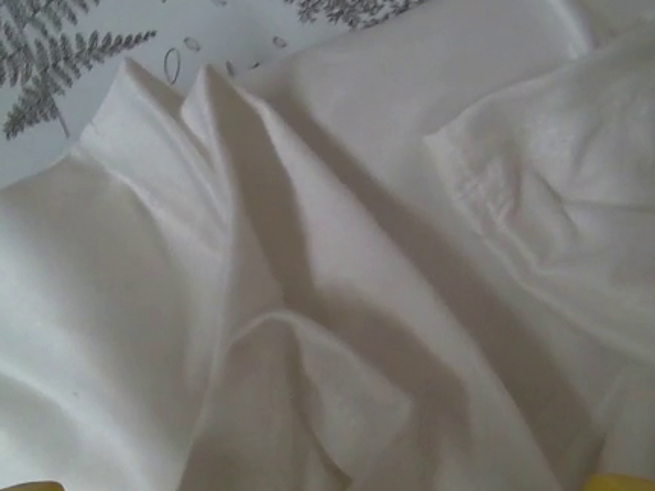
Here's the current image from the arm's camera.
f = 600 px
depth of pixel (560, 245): 5.6 inches
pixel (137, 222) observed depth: 5.2 inches
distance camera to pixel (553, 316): 5.6 inches
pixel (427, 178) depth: 5.5 inches
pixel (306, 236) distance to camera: 5.0 inches
